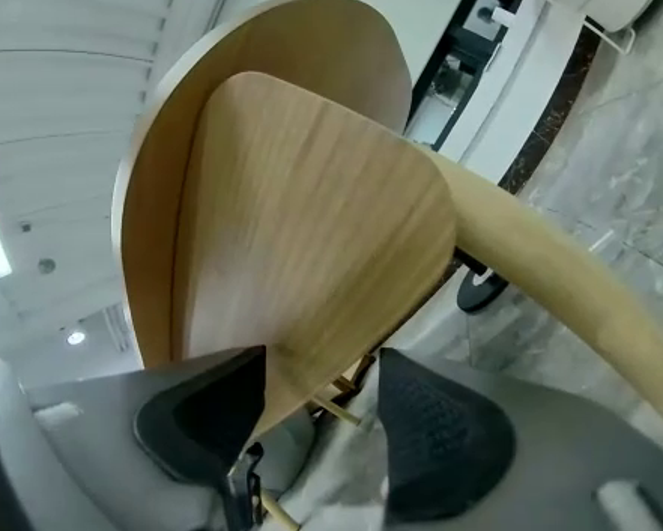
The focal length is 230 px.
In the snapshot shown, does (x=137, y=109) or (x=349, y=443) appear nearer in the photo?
(x=349, y=443)

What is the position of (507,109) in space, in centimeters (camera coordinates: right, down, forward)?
(74.9, -61.8, 68.3)

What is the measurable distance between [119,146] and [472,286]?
301.3 cm

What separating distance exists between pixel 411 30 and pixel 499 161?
33.01 inches

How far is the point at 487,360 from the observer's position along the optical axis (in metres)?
0.441

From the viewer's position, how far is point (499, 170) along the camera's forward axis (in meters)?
0.803

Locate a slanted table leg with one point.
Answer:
(582,300)

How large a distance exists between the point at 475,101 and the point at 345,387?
54.06 inches

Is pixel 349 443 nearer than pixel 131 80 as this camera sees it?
Yes

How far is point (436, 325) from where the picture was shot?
0.794m

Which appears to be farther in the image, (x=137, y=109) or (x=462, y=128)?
(x=137, y=109)

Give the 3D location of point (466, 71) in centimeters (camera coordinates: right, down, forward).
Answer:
(82.5, -110.3, 94.6)

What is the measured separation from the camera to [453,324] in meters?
0.692

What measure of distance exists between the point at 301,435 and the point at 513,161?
1475 millimetres

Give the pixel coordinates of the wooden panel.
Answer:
[313,254]

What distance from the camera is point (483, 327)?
0.529 m

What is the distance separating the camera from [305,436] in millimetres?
910

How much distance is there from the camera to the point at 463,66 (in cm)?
93.7

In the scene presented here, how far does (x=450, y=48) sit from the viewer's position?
85.4 centimetres
